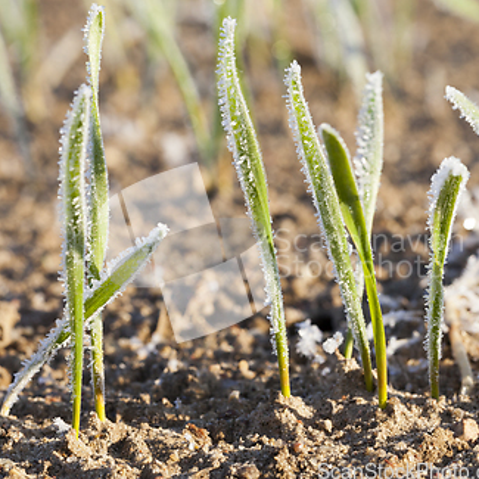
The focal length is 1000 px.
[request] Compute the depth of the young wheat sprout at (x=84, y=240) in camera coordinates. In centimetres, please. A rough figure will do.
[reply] around 21 centimetres
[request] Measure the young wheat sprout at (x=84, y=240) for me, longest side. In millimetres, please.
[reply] around 90 millimetres
